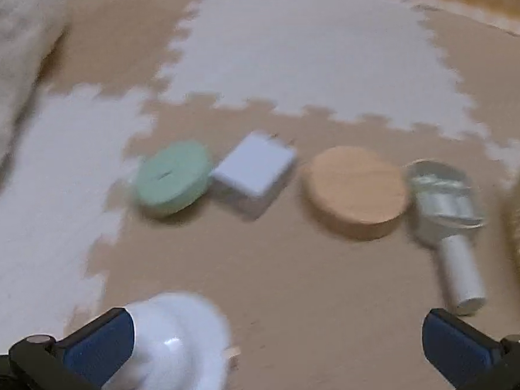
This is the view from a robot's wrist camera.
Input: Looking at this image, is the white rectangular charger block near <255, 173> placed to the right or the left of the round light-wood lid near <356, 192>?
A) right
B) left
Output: B
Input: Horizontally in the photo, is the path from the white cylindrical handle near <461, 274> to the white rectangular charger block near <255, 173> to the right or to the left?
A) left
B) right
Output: A
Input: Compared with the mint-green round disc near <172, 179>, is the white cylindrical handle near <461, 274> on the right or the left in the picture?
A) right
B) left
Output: A
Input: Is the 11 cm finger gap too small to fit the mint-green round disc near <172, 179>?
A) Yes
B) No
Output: B
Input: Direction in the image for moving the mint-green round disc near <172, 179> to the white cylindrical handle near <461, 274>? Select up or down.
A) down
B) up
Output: A
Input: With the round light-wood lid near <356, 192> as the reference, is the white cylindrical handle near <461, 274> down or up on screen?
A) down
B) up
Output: A
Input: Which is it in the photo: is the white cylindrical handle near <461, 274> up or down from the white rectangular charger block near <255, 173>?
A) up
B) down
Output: B
